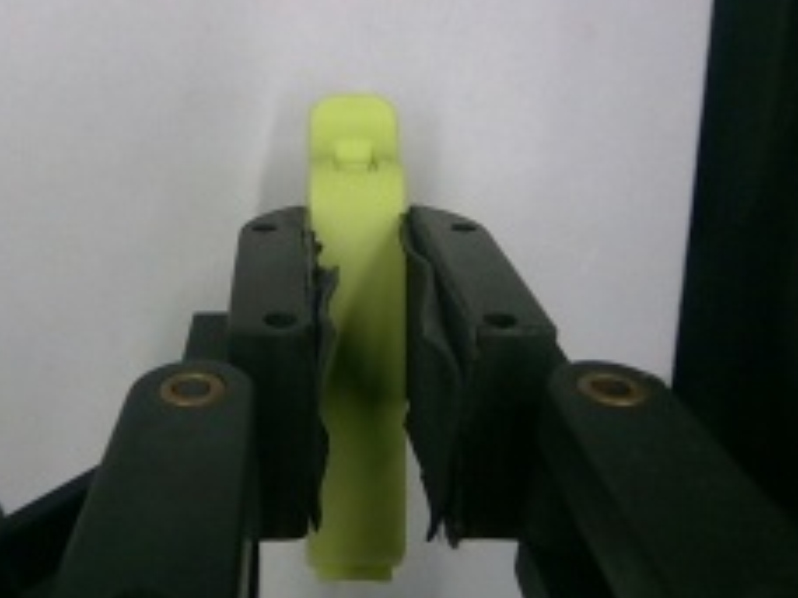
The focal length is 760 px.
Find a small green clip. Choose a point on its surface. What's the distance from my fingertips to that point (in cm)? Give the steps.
Where the fingertips would meet: at (338, 271), depth ~ 10.8 cm
Small green clip: at (358, 326), depth ~ 9.8 cm
Forward = object depth - fingertip depth = 9.8 - 10.8 = -1.0 cm
Right of the fingertips ~ 0.2 cm
Down from the fingertips ~ 0.8 cm
Straight-line distance = sqrt(forward**2 + right**2 + down**2) = sqrt((-1.0)**2 + 0.2**2 + 0.8**2) = 1.3 cm
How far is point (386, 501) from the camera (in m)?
0.099
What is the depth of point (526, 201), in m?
0.132
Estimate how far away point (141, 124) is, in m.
0.130
